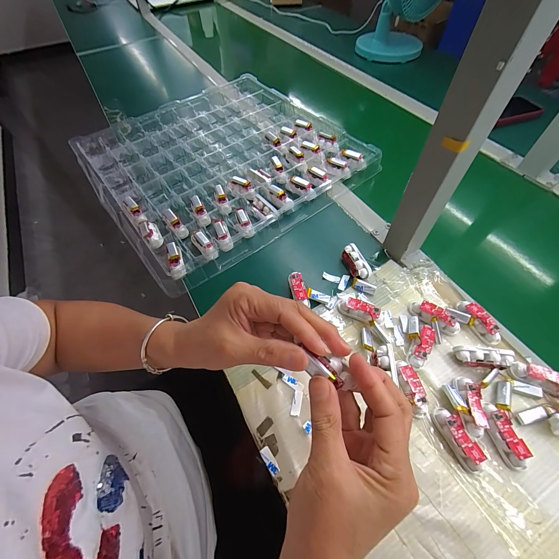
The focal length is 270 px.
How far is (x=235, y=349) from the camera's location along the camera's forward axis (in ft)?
0.681

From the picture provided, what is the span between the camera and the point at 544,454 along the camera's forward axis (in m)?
0.281

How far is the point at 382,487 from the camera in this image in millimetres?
167

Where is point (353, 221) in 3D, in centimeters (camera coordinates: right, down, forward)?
(12.7, -10.0, 46.5)

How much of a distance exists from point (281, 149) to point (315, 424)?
0.511 m

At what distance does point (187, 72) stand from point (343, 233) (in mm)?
1060

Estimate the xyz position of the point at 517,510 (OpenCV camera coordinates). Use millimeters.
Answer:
(226, 220, 258)

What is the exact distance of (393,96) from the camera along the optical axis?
829 mm

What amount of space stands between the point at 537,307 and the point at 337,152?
53.9 cm

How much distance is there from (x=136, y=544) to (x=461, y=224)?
81.8cm

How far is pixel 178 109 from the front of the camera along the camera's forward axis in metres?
0.655

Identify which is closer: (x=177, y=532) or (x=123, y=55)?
(x=177, y=532)

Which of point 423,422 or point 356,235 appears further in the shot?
point 356,235

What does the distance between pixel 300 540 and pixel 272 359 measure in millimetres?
107

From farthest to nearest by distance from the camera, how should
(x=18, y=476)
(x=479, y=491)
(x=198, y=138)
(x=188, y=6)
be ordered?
(x=188, y=6) → (x=198, y=138) → (x=479, y=491) → (x=18, y=476)

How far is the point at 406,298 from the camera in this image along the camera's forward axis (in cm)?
38.3

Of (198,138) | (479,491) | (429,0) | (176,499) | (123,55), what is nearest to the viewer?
(479,491)

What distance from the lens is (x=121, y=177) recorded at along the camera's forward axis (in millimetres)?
536

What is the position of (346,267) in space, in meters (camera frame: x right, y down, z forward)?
(0.104, -0.019, 0.423)

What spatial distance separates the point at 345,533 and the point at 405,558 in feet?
0.502

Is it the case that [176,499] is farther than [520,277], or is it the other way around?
[520,277]

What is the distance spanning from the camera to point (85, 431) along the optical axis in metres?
0.250

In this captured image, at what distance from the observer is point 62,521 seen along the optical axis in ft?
0.644
